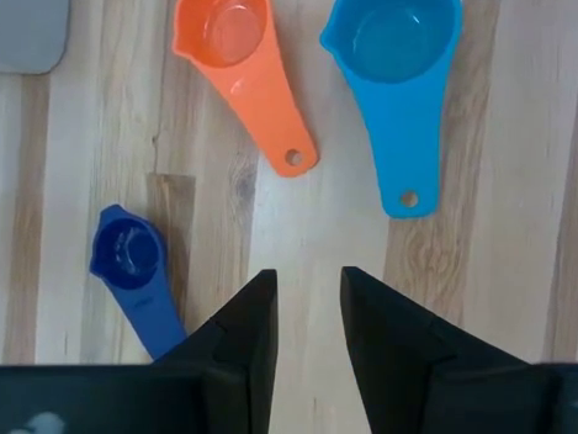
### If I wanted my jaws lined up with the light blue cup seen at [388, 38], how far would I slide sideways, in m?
Right by 0.059 m.

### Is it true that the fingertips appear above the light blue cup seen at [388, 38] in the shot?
No.

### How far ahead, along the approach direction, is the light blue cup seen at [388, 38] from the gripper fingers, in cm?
15.9 cm.

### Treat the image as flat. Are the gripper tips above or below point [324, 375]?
Above.

